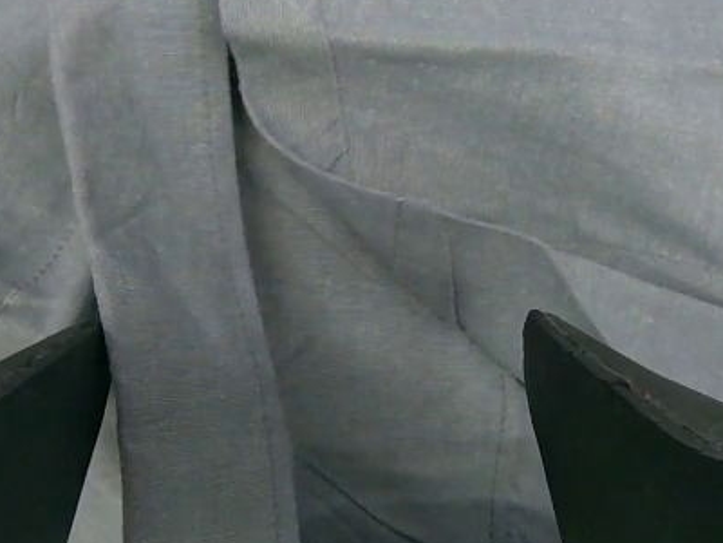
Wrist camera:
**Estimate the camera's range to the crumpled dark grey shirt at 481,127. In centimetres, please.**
17.7cm

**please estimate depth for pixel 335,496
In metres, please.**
0.186m

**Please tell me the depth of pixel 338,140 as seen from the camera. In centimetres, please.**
17.0cm

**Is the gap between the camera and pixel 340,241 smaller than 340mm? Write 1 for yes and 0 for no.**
1

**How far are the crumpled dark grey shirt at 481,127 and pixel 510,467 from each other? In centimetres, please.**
8.6cm

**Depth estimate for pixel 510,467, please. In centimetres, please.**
18.5cm

